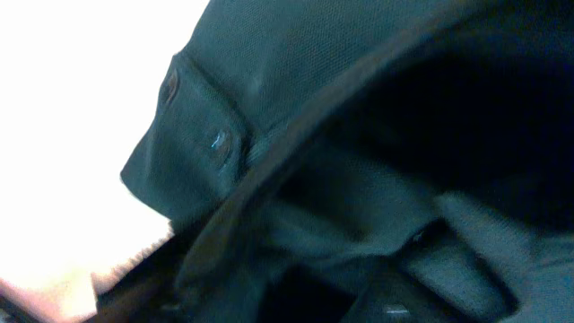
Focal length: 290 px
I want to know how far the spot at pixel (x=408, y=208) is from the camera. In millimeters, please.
The camera is 102 mm from the spot at pixel (x=408, y=208).

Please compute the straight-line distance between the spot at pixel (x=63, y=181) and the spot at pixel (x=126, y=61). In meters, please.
approx 0.126 m

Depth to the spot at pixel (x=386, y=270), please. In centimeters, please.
I'd say 7.8 cm.

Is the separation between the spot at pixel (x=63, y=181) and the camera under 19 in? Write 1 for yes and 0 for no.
1

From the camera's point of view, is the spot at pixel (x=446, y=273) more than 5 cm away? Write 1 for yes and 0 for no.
1

